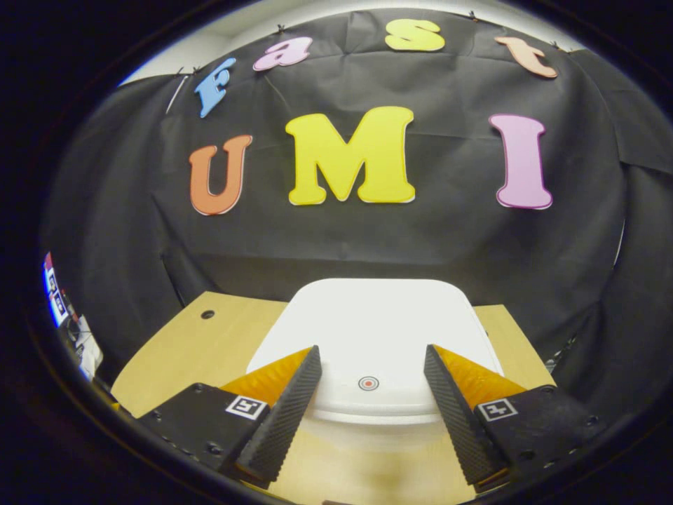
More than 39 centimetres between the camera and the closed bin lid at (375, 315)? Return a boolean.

false

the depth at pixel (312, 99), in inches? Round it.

The camera is 20 inches from pixel (312, 99).

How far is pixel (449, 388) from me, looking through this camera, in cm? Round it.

It's roughly 8 centimetres from the lens.

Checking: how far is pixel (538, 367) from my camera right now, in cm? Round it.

That's 30 centimetres.

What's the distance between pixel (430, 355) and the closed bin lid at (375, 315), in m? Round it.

Best guess: 0.08 metres.

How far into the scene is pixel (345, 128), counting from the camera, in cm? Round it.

Roughly 52 centimetres.

